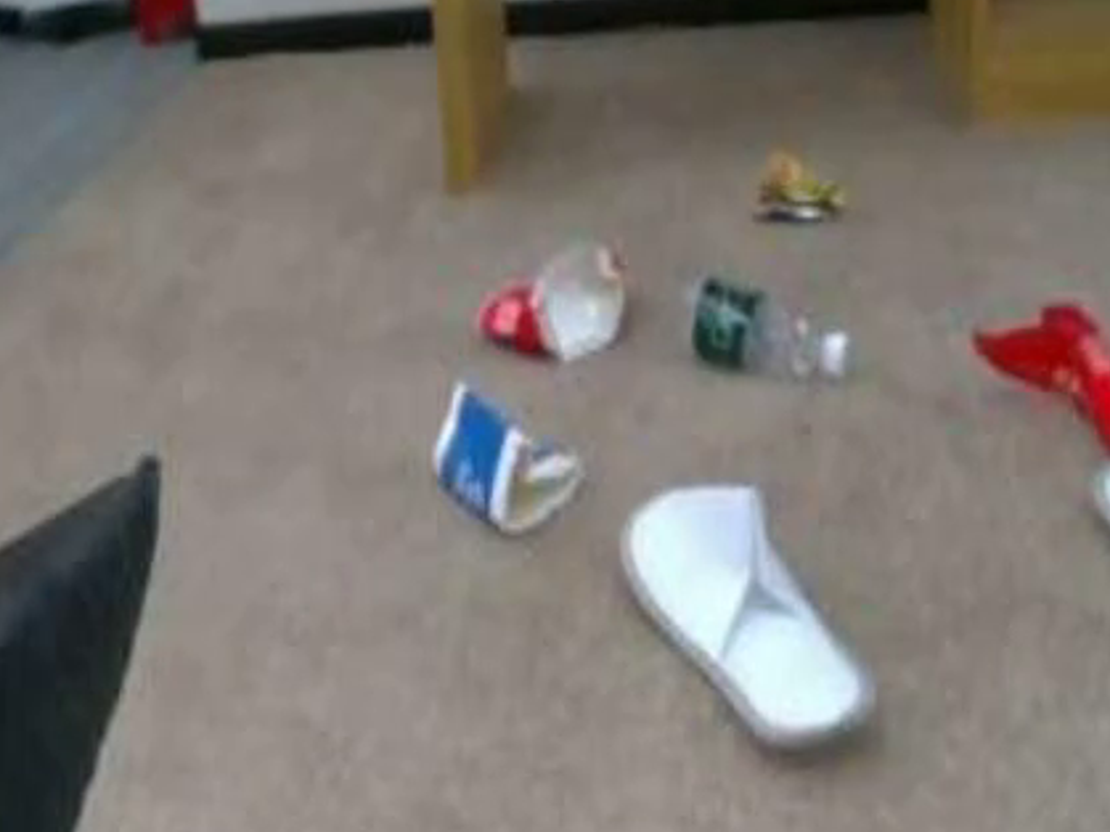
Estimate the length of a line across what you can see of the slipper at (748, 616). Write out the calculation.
Physical size ≈ 9.0 cm
Edges: (686, 654), (800, 586)
Apparent size = sqrt((800 - 686)^2 + (654 - 586)^2) = 133 px
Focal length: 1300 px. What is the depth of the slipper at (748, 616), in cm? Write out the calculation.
Depth = focal length * physical size / apparent size = 1300 * 9.0 / 133 = 88.0 cm
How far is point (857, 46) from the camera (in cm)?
195.4
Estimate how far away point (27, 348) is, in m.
1.383
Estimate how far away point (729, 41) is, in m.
2.009
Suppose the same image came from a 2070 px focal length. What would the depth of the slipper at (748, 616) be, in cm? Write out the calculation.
Depth = focal length * physical size / apparent size = 2070 * 9.0 / 133 = 140.1 cm
